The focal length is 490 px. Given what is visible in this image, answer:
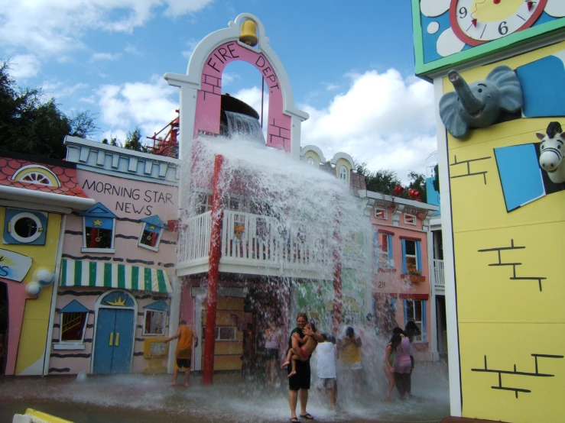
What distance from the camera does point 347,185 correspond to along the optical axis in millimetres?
16484

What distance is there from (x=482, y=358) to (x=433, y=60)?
372cm

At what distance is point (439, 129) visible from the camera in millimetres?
6223

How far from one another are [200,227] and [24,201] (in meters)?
3.82

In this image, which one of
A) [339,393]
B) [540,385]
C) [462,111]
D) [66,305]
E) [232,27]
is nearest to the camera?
[540,385]

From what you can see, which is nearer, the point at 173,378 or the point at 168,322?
the point at 173,378

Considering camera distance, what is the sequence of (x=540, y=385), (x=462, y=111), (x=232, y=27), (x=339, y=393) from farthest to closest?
(x=232, y=27), (x=339, y=393), (x=462, y=111), (x=540, y=385)

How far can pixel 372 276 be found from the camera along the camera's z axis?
16812 millimetres

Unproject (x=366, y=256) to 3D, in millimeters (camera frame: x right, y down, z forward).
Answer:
(2874, 1529, 16609)

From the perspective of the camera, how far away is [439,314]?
68.7 ft

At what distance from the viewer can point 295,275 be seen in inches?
452

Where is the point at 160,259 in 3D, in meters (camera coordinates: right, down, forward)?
(-3.09, 1.23, 12.35)

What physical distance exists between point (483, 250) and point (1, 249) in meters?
9.49

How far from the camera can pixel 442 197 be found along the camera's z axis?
6.06 meters

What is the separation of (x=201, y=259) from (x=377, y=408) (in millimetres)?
5042

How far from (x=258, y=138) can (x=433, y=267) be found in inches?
363

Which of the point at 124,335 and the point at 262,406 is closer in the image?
the point at 262,406

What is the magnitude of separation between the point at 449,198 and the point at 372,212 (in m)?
11.7

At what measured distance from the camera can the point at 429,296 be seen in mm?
18750

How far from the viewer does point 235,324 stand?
13.2 meters

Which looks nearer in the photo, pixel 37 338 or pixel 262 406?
pixel 262 406

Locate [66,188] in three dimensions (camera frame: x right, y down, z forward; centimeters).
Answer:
(-492, -53, 1110)

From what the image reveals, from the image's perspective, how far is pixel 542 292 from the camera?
504cm
